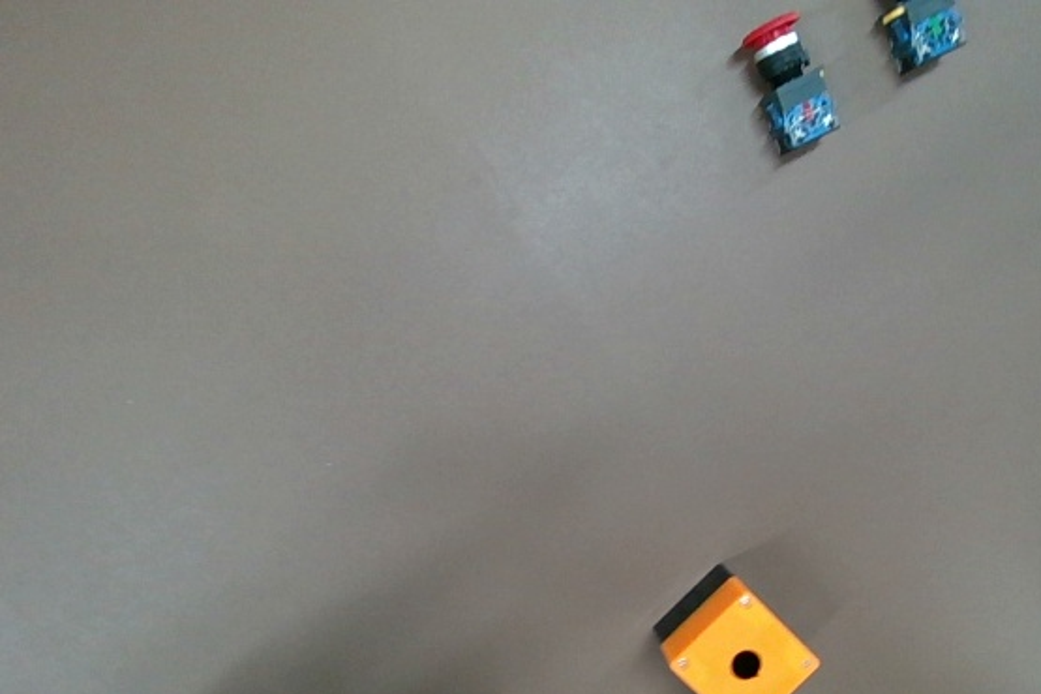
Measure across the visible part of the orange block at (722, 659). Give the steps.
Actual size ≈ 7.3 cm
Edges: (693, 689), (770, 612)
Size in the image = sqrt((770 - 693)^2 + (689 - 612)^2) = 109 px
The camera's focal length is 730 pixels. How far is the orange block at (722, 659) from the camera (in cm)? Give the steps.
Distance = focal length * actual size / size in the image = 730 * 7.3 / 109 = 48.9 cm
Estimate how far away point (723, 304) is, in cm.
50.3
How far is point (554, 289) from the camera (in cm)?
48.8
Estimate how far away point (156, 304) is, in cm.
45.9
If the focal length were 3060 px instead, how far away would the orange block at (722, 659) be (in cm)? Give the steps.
Distance = focal length * actual size / size in the image = 3060 * 7.3 / 109 = 204.9 cm
